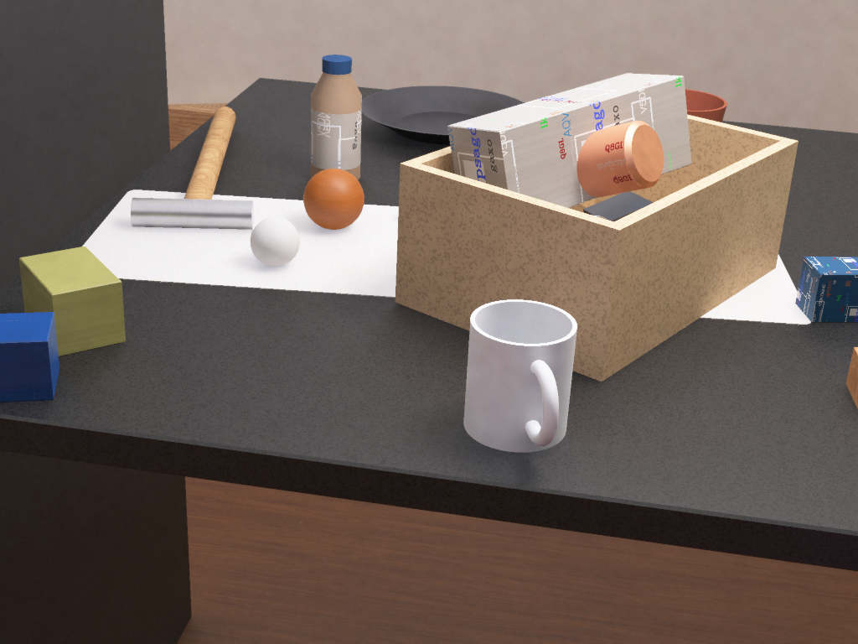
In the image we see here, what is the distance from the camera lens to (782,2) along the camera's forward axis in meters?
3.69

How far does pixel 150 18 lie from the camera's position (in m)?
1.61

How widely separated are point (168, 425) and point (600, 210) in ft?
1.46

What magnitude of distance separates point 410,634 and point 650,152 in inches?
50.59

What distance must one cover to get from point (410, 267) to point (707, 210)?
0.24 meters

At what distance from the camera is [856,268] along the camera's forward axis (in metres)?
1.03

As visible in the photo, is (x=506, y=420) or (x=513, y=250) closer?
(x=506, y=420)

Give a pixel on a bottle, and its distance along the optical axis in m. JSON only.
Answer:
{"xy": [336, 118], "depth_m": 1.264}

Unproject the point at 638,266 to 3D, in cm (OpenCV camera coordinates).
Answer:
(15.3, -4.1, 91.5)

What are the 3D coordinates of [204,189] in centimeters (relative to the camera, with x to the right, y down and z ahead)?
(-21.3, -12.5, 119.1)

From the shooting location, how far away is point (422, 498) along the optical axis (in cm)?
81.2

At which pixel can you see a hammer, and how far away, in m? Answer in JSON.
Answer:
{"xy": [199, 190], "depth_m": 1.183}

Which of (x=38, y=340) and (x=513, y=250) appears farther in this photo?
(x=513, y=250)

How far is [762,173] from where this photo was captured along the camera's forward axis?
1.05 meters

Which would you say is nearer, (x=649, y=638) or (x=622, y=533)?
(x=622, y=533)

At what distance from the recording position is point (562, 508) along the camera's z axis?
0.80m

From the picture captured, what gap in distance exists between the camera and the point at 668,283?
0.97m

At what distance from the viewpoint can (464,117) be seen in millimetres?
1519

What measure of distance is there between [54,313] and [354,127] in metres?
0.47
